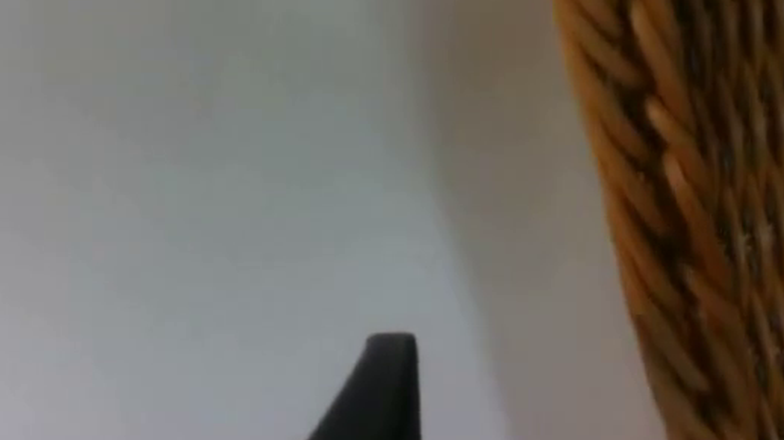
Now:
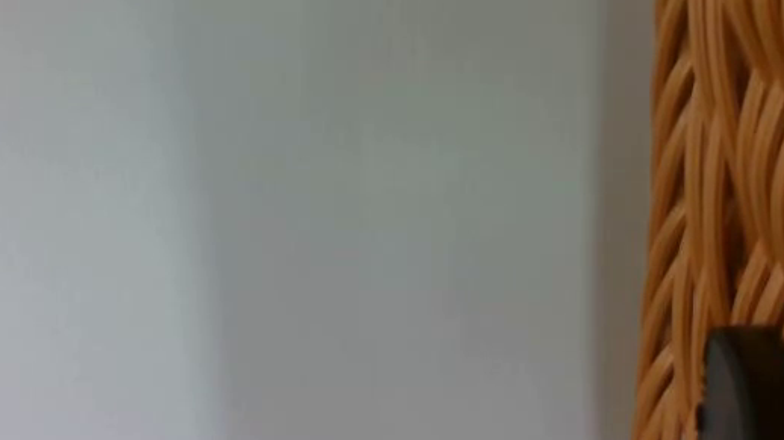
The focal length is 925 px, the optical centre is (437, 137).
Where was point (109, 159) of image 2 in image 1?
out of view
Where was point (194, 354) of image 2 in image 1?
out of view
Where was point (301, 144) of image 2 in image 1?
out of view
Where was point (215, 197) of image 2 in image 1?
out of view
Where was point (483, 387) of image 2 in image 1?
out of view
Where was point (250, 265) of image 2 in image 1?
out of view
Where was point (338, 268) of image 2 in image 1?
out of view
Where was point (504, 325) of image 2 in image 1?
out of view
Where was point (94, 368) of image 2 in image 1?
out of view
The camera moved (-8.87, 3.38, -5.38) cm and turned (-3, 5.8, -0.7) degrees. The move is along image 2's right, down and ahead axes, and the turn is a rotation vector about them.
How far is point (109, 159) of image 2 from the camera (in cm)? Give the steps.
In image 1: out of view, so can't triangulate
Depth ≈ 20.7 cm
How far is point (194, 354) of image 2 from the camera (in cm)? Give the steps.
In image 1: out of view, so can't triangulate
Depth ≈ 22.3 cm
